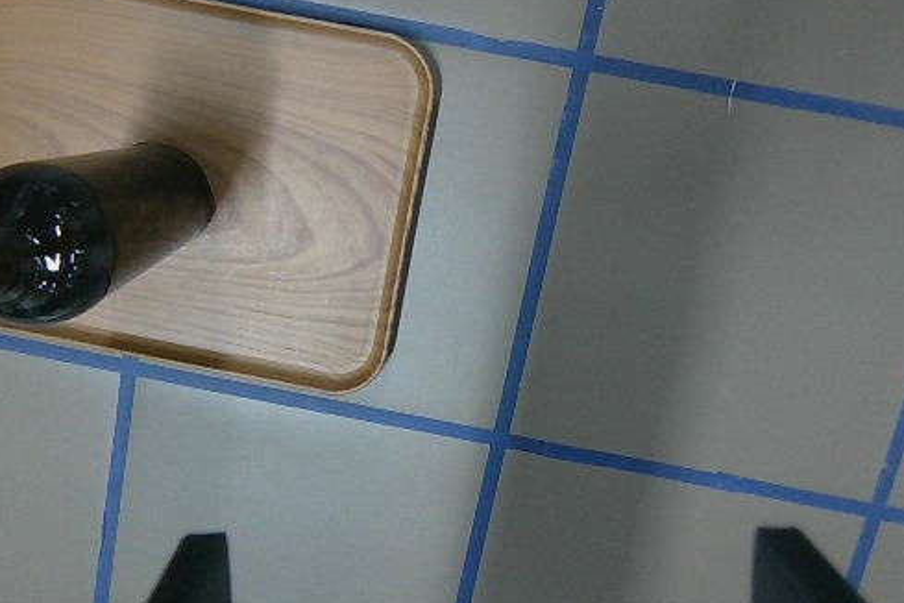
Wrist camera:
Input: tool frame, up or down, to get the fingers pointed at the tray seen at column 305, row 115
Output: up
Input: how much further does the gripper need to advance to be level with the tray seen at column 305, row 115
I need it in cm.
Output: ~36.0cm
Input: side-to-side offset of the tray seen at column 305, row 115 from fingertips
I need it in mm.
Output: left: 80mm
